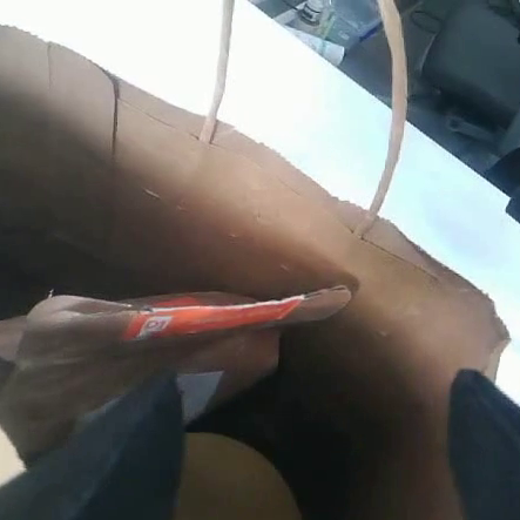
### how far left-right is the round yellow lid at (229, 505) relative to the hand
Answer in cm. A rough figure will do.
Laterally, the round yellow lid at (229, 505) lies away from the gripper tips by 3 cm to the left.

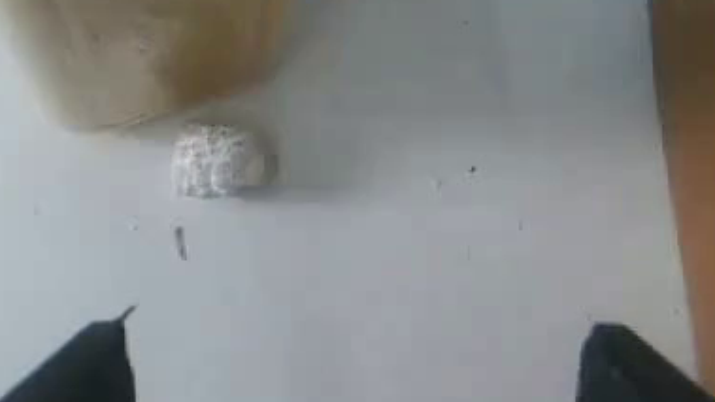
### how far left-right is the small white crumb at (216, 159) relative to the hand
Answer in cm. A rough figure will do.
Laterally, the small white crumb at (216, 159) lies away from the gripper tips by 3 cm to the left.

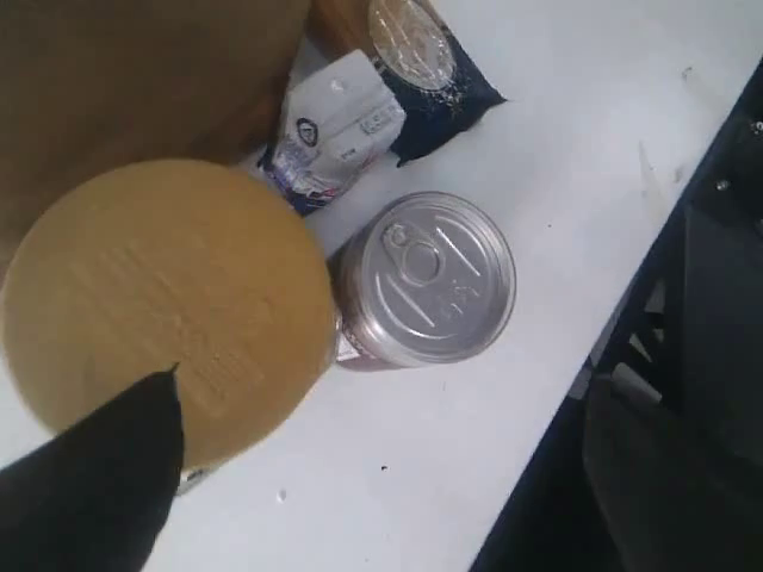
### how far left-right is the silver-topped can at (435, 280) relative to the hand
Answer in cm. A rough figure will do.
Laterally, the silver-topped can at (435, 280) lies away from the gripper tips by 2 cm to the right.

